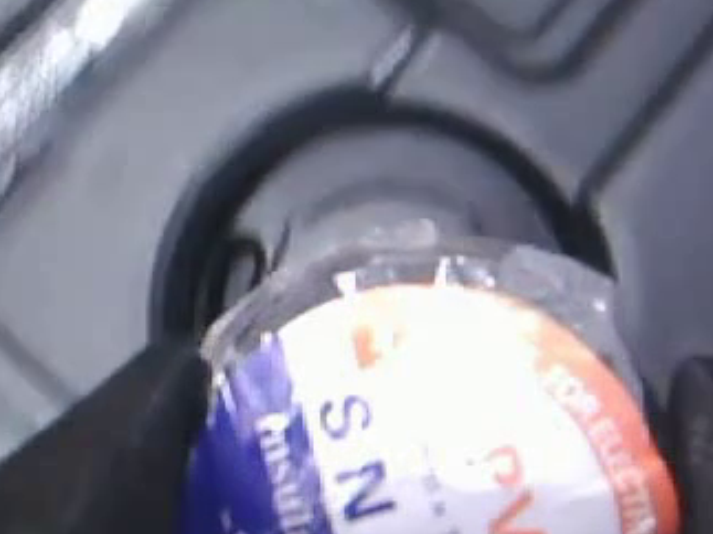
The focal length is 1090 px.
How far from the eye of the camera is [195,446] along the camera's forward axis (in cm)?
11.3

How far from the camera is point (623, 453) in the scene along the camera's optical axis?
4.06 inches

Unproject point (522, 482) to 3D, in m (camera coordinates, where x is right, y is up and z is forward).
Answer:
(0.015, -0.020, 0.102)

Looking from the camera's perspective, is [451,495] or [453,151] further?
[453,151]

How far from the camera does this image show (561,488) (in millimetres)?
102

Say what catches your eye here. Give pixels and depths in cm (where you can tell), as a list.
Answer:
- small blue-purple tape roll (424,488): 10.2 cm
- toolbox (146,226)

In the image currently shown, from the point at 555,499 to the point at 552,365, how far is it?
0.012 metres

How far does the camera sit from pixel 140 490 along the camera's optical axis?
0.099 meters

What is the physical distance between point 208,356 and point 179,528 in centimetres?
1.7

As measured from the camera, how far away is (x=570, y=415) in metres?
0.102

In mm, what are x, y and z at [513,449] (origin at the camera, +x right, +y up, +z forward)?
(14, -17, 102)

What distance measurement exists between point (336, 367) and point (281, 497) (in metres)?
0.013

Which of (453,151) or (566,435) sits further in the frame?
(453,151)

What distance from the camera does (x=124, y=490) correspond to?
0.094 metres

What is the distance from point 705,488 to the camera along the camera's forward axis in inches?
4.13

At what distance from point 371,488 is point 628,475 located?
2.4 cm

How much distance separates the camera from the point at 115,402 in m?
0.102
